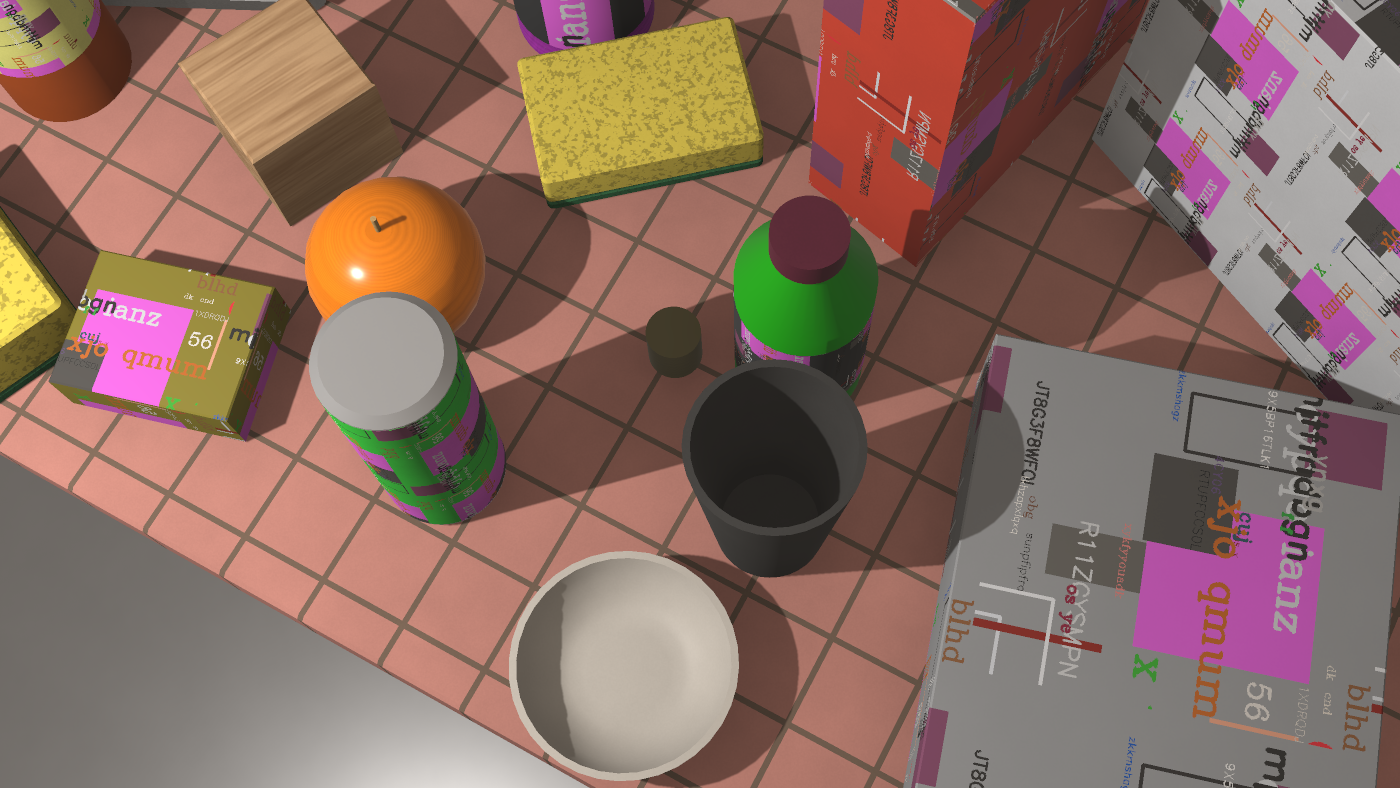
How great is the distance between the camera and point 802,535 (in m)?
0.58

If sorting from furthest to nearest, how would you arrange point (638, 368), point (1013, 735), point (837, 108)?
point (638, 368) → point (837, 108) → point (1013, 735)

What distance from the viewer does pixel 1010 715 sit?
59.1cm

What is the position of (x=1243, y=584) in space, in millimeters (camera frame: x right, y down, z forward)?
(206, 72, 605)

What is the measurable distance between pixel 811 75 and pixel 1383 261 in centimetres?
27.5

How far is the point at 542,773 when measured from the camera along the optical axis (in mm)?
1474

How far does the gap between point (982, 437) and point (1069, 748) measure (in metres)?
0.12

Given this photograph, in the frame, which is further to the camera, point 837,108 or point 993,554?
point 837,108

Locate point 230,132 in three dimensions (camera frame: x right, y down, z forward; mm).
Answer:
(-200, -111, 680)

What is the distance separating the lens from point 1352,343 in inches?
25.54

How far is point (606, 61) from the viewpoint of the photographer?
2.383 feet

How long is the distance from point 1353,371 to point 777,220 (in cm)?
25.9

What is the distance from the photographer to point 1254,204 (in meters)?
0.65

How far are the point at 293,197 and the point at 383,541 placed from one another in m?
0.16

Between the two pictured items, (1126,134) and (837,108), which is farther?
(1126,134)

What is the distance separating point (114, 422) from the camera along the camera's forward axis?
702 millimetres

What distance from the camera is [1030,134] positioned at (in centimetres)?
72.1
